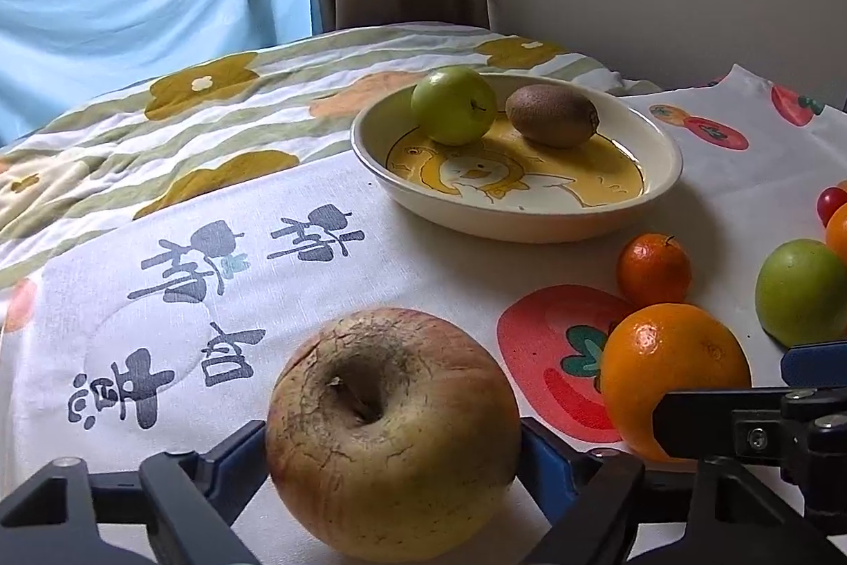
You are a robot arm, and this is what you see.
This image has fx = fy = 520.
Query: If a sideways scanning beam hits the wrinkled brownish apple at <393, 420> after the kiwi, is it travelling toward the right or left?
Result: Left
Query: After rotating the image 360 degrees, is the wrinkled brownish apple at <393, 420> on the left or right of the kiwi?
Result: Left
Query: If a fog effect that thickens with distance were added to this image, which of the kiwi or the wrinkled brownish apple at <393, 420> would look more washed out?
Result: The kiwi
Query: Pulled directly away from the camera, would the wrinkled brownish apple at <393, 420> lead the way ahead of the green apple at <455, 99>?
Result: No
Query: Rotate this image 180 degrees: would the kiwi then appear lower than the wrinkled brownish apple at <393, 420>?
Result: Yes
